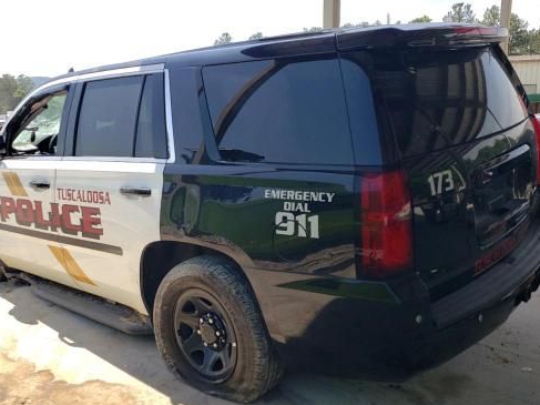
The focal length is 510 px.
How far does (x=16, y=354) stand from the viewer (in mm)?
3343

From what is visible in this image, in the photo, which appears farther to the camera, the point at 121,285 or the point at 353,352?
the point at 121,285

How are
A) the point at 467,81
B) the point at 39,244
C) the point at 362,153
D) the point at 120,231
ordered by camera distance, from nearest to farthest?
1. the point at 362,153
2. the point at 467,81
3. the point at 120,231
4. the point at 39,244

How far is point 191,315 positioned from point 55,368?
107cm

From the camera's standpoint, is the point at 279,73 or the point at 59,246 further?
the point at 59,246

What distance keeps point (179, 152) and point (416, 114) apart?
47.9 inches

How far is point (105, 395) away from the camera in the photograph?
2.88 m

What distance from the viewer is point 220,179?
247 cm

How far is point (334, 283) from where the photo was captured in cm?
215

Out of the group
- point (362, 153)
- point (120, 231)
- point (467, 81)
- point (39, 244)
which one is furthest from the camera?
point (39, 244)

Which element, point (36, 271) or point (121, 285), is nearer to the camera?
point (121, 285)

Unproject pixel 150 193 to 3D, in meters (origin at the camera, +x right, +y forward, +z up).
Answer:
(-0.66, 2.79, 0.05)

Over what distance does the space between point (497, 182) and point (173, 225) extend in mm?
1650

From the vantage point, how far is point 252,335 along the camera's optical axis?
8.15 ft

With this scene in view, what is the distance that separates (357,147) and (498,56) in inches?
54.6

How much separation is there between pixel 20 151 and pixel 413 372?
139 inches

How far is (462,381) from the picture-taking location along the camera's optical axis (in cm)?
299

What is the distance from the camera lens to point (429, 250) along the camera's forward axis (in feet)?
7.11

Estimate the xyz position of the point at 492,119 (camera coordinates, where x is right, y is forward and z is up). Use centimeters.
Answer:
(114, 269, 42)

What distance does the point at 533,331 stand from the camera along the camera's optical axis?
363 centimetres

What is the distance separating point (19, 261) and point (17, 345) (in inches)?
32.6

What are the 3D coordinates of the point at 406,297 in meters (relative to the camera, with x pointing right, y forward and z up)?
(0.53, 2.05, -0.38)

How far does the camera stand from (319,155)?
2176 millimetres
